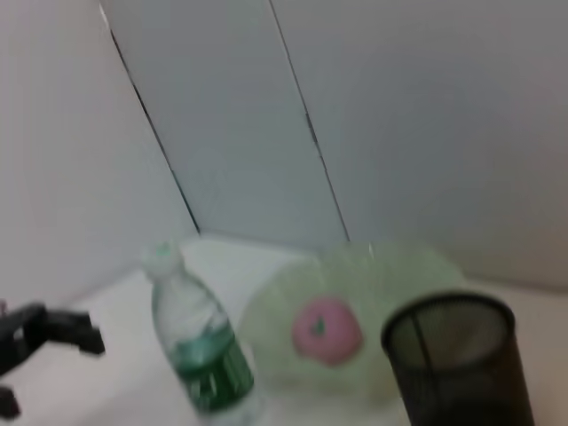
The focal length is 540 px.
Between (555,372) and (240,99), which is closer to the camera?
(555,372)

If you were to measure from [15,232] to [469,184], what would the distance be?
661 mm

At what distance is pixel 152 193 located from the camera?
94.3 centimetres

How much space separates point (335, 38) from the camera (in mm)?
546

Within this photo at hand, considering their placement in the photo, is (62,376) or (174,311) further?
(62,376)

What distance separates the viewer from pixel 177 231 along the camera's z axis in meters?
0.977

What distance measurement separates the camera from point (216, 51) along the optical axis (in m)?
0.697

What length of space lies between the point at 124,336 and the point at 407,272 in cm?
38.7

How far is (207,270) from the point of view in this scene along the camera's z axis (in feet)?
2.725

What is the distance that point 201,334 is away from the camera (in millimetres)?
434

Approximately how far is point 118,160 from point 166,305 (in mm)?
531

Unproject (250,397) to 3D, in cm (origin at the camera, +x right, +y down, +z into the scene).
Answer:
(-3.4, 15.9, 47.1)

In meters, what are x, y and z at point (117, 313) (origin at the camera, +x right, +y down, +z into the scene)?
(-0.251, 0.145, 0.788)

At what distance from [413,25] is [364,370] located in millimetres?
309

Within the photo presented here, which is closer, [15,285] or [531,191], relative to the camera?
[531,191]

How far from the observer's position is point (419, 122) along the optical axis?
0.523m

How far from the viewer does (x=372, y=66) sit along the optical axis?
530 mm
